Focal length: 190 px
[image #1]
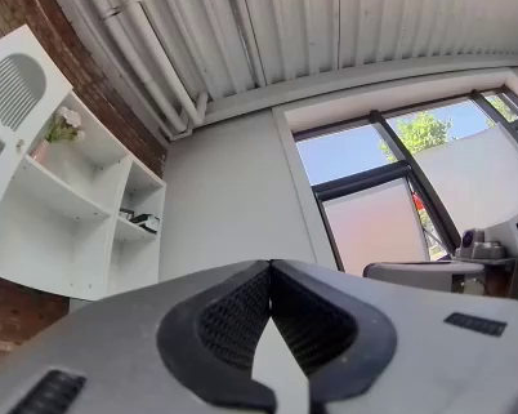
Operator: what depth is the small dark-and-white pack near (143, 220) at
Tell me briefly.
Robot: 3.1 feet or so.
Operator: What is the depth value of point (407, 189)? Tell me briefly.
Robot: Looks like 5.1 feet.
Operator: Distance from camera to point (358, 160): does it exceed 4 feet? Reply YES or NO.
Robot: YES
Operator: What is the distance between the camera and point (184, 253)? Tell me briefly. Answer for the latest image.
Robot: 4.5 feet, roughly.
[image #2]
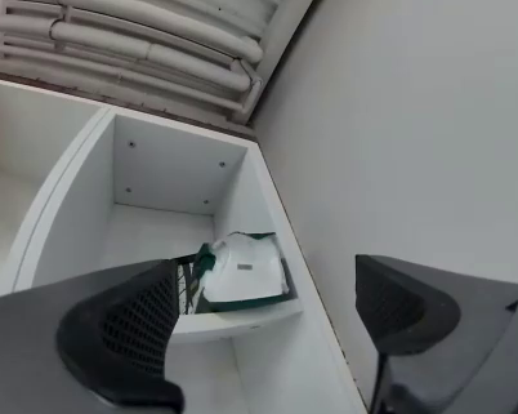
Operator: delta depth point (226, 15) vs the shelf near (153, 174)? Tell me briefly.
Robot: Roughly 1.5 feet.
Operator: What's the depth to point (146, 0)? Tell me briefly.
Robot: Estimated at 2.2 feet.
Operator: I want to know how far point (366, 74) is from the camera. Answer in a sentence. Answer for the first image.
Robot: The camera is 4.9 feet from point (366, 74).
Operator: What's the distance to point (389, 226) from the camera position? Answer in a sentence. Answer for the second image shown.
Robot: It's 1.6 feet away.
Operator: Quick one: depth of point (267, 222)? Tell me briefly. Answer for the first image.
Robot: Roughly 4.3 feet from the viewpoint.
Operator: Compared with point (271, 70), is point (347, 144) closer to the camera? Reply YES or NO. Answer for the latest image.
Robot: YES
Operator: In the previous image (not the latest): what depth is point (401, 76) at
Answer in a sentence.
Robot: It's 4.8 feet away.
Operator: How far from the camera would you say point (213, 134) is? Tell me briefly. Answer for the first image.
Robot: Depth: 5.9 feet.
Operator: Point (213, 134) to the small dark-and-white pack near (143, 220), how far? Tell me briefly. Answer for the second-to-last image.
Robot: Straight line: 3.9 feet.
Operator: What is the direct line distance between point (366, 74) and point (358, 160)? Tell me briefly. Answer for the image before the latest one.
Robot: About 3.0 feet, straight-line.
